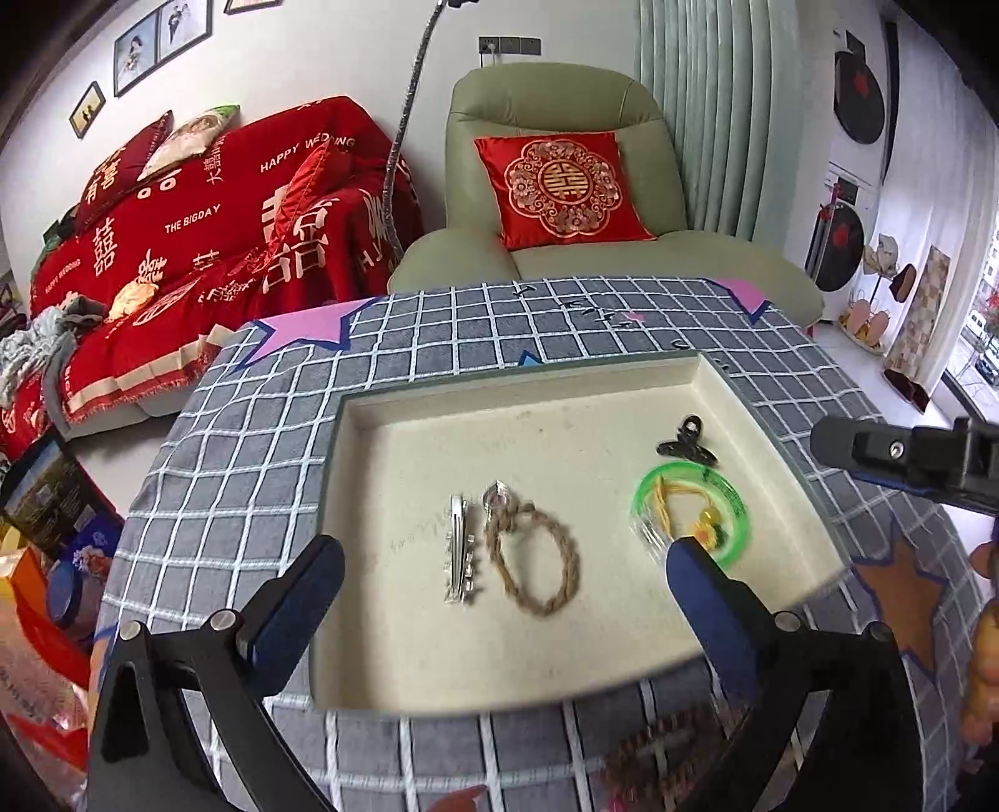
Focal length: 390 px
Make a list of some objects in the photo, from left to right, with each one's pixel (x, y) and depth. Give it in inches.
1. silver hair clip: [460, 566], 7.6 in
2. green leather armchair: [521, 98], 33.7 in
3. red embroidered pillow: [570, 188], 33.2 in
4. white shallow tray: [577, 441], 10.4 in
5. black hair claw clip: [687, 446], 9.3 in
6. green bangle: [736, 521], 7.8 in

